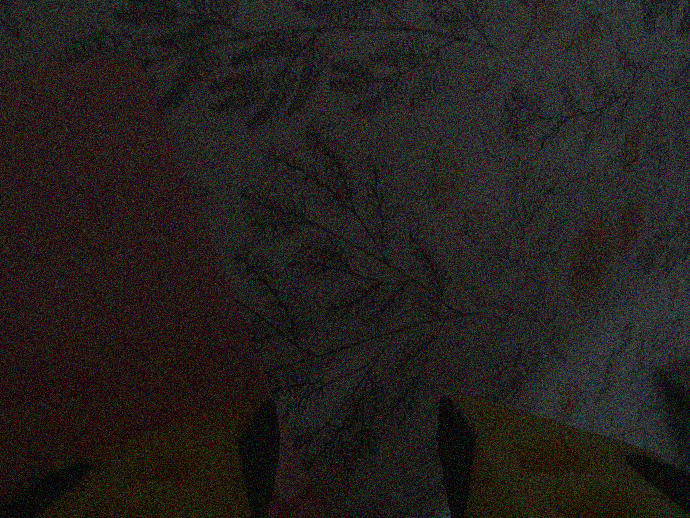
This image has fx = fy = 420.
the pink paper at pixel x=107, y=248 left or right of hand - Left
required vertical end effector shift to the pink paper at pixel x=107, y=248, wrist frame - Up 0.04 m
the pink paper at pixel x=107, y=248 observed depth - 0.07 m
